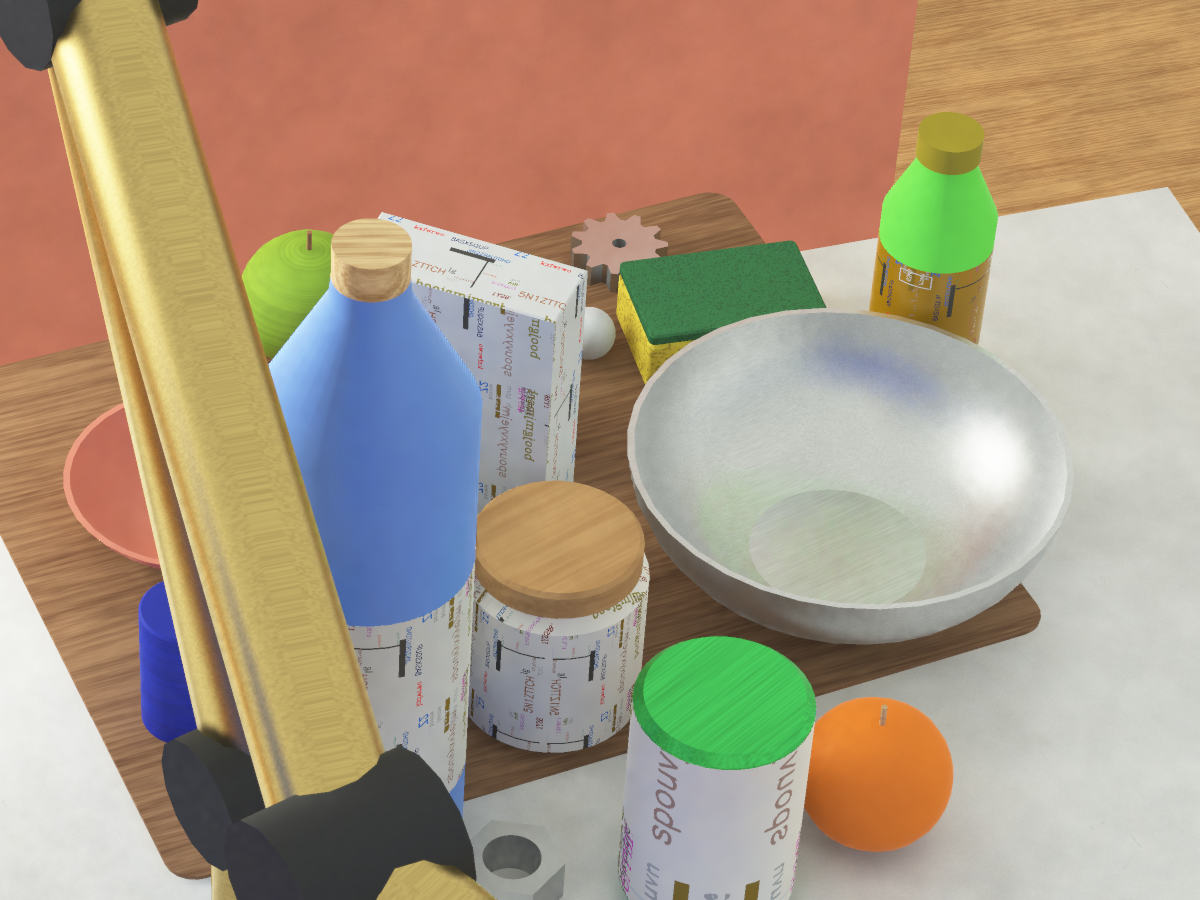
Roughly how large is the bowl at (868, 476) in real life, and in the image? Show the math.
Actual size ≈ 19.6 cm
Edges: (630, 467), (1072, 485)
Apparent size = √((1072 - 630)² + (485 - 467)²) = 442 px
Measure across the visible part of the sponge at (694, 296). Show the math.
Actual size ≈ 9.4 cm
Edges: (622, 328), (800, 252)
Apparent size = √((800 - 622)² + (328 - 252)²) = 194 px
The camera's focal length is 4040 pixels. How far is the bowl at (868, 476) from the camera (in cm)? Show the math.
Depth = focal length × actual size / apparent size = 4040 × 19.6 / 442 = 179.1 cm
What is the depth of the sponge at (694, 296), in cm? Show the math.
Depth = focal length × actual size / apparent size = 4040 × 9.4 / 194 = 195.8 cm
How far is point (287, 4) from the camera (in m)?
2.226
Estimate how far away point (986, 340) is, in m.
1.964
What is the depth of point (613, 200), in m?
2.400
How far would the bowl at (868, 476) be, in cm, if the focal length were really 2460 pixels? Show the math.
Depth = focal length × actual size / apparent size = 2460 × 19.6 / 442 = 109.1 cm
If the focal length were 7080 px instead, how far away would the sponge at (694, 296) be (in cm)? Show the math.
Depth = focal length × actual size / apparent size = 7080 × 9.4 / 194 = 343.1 cm
